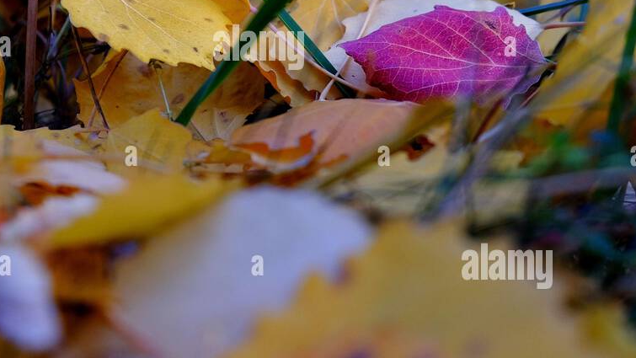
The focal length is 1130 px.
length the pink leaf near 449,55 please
I'd say 4.3 cm.
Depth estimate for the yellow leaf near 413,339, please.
It's 16.8 cm away.
